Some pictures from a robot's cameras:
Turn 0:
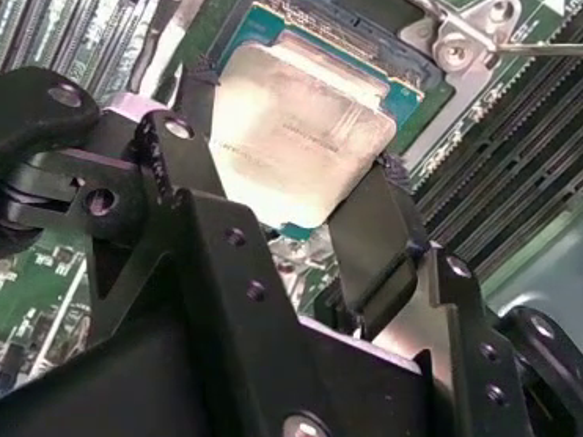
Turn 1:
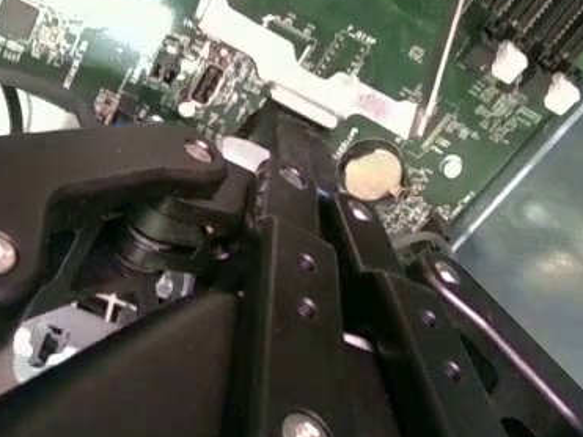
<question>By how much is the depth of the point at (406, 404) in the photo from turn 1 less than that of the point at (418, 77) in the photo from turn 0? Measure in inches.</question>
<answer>2.6 inches</answer>
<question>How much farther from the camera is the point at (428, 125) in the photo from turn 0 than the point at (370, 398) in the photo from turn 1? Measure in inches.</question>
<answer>3.1 inches</answer>
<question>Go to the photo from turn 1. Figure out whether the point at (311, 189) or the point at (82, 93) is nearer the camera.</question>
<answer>The point at (311, 189)</answer>
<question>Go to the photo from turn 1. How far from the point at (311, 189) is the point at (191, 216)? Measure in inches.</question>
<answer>1.1 inches</answer>
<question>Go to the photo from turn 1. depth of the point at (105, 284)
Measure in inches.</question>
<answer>4.0 inches</answer>
